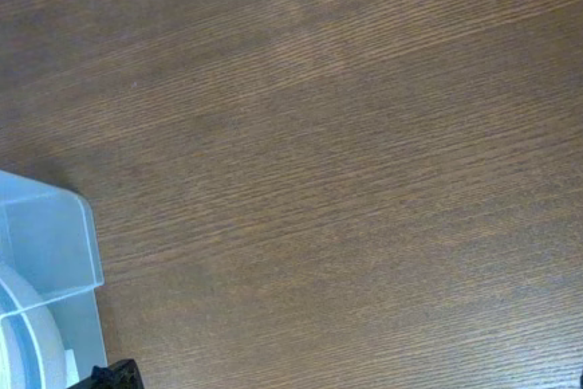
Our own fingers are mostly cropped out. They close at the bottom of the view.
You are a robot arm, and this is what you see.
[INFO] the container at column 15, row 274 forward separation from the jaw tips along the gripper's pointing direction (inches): 7.3
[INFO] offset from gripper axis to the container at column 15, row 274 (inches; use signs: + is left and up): (9.3, -3.3)
